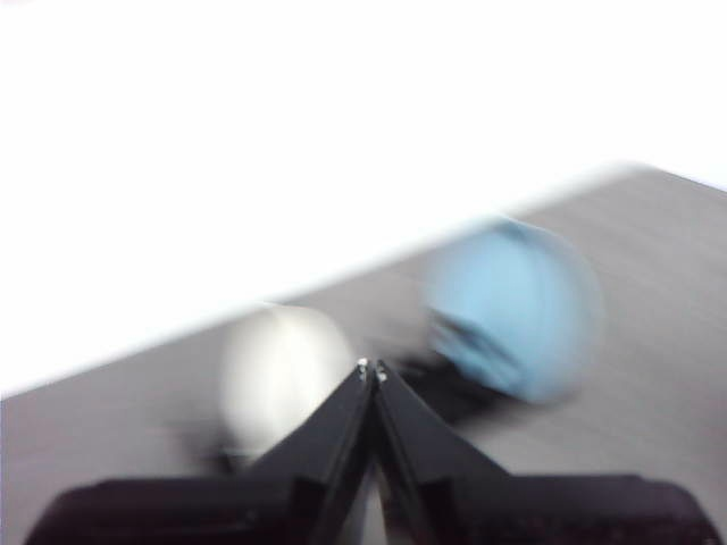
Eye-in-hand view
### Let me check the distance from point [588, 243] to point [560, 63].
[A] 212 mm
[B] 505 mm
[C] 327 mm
[C] 327 mm

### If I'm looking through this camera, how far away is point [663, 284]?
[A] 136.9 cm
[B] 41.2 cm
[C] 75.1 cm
[C] 75.1 cm

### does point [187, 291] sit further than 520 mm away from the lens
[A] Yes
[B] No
[A] Yes

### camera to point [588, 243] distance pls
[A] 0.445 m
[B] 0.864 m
[B] 0.864 m

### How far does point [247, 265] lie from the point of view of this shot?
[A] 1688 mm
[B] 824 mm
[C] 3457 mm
[B] 824 mm

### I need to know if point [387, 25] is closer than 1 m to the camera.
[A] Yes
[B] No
[A] Yes

